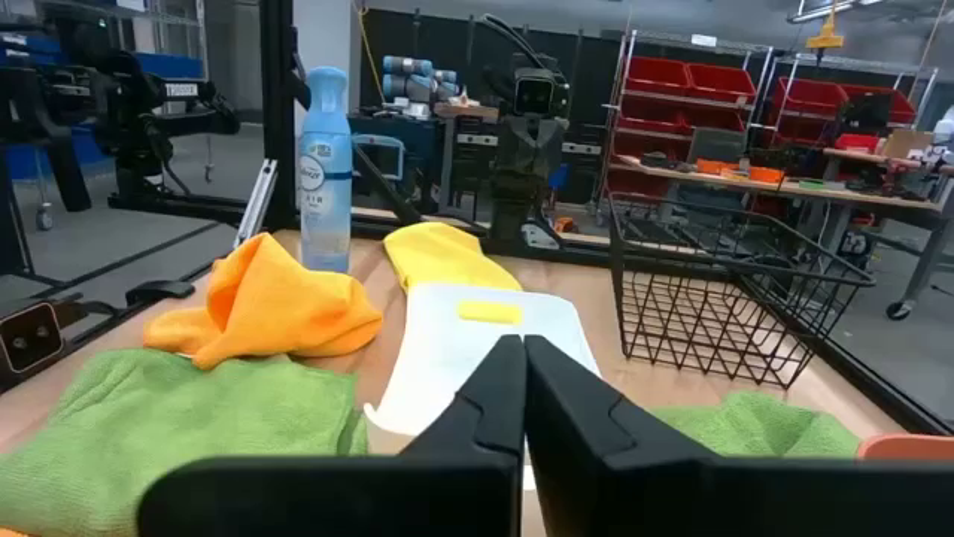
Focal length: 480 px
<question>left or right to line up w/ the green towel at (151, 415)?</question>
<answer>Left</answer>
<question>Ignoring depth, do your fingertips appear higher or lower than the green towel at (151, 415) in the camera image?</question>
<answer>Higher</answer>
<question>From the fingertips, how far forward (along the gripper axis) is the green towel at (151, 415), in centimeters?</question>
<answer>About 16.4 centimeters</answer>
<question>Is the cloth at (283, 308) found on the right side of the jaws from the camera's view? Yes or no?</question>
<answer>No</answer>
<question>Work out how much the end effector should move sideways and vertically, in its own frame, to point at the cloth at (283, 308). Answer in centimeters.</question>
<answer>Left 16.8 centimeters / down 10.8 centimeters</answer>
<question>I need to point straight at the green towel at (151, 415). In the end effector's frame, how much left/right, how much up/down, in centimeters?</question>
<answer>Left 22.6 centimeters / down 14.3 centimeters</answer>
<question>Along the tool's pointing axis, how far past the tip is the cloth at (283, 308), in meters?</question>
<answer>About 0.254 meters</answer>
